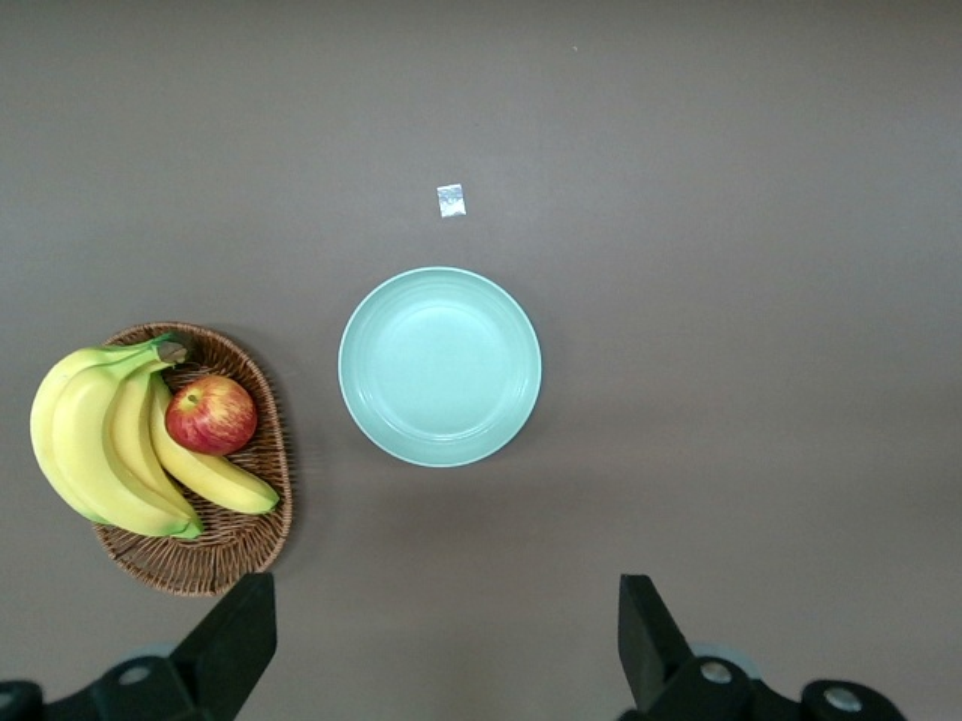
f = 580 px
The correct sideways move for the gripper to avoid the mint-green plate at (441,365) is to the right.
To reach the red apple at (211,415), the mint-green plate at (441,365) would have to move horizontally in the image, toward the left.
